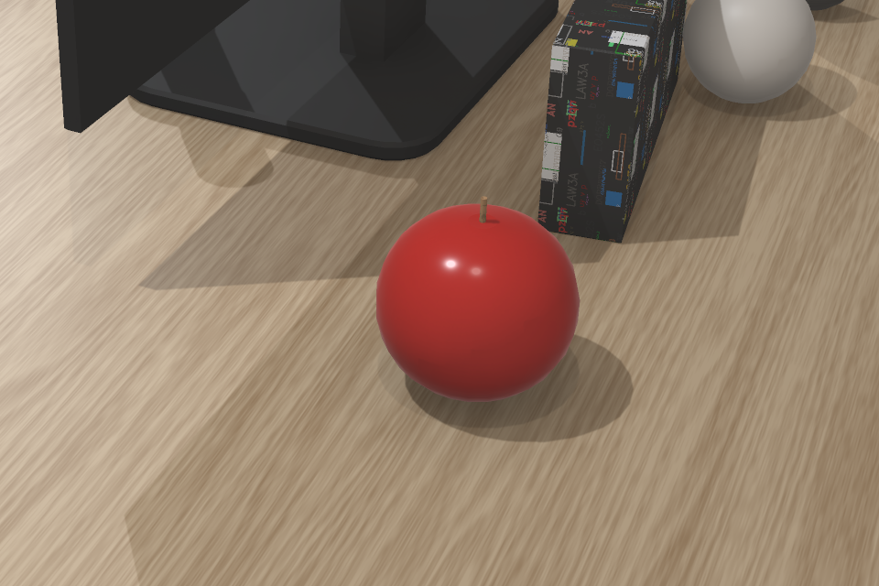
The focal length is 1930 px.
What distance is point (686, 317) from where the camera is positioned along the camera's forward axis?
2.684 ft

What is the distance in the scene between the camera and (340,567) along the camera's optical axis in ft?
2.206

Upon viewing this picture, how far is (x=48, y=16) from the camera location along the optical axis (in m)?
1.044

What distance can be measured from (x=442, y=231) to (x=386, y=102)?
0.236m

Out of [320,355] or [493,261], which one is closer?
[493,261]

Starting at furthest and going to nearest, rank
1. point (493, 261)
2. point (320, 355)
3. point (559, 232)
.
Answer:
point (559, 232)
point (320, 355)
point (493, 261)

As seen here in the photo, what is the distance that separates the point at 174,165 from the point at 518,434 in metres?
0.256

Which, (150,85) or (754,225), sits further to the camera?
(150,85)

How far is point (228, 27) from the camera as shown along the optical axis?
101.9 centimetres

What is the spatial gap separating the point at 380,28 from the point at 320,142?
0.283 ft

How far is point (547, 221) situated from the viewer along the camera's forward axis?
0.870 meters

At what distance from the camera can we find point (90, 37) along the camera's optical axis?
0.760m

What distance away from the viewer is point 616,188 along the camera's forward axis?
85.3 centimetres

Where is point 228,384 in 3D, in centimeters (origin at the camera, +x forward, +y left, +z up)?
(76.2, 8.3, -3.6)

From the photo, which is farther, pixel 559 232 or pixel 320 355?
pixel 559 232

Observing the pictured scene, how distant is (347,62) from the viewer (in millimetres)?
989

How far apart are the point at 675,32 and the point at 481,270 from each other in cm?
28.2

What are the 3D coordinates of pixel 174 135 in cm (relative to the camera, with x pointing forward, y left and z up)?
(93.5, 12.8, 7.6)

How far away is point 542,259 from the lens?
0.727 metres

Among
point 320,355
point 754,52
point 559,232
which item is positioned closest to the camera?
point 320,355

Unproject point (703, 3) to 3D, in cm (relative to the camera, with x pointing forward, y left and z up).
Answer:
(96.5, -13.2, 14.5)

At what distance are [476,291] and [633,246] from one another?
17.0 cm

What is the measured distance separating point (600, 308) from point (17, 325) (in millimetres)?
243
